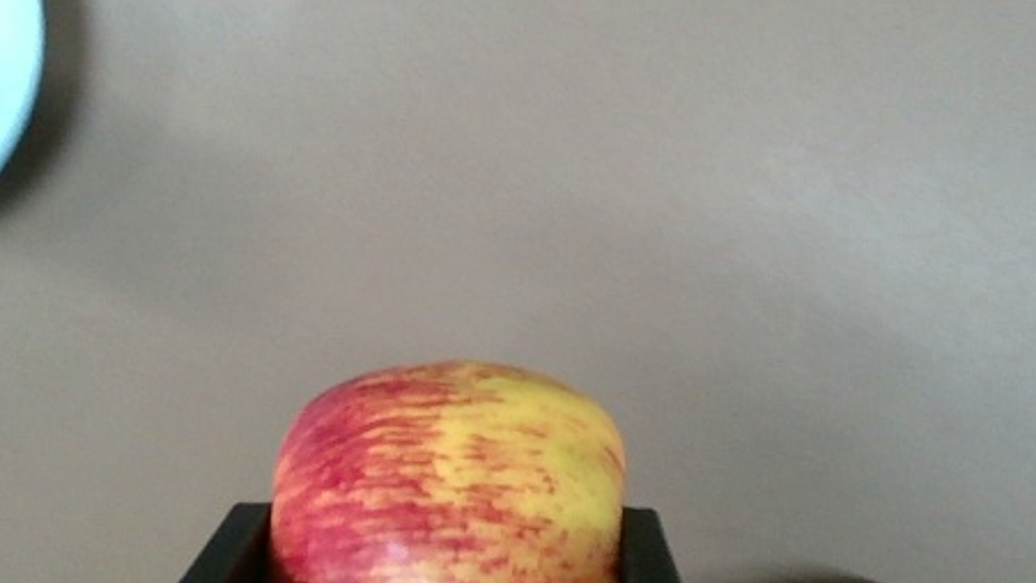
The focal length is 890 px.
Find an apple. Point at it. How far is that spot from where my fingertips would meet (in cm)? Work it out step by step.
Where the fingertips would meet: at (443, 582), depth ≈ 16.4 cm
Apple: at (449, 494), depth ≈ 13.1 cm
Forward = object depth − fingertip depth = 13.1 − 16.4 = -3.3 cm
Right of the fingertips ≈ 0.3 cm
Down from the fingertips ≈ -2.6 cm
Straight-line distance = √(forward² + right² + down²) = √((-3.3)² + 0.3² + (-2.6)²) = 4.2 cm
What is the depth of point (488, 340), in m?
0.407
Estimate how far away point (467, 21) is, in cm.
38.5
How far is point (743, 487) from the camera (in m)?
0.421
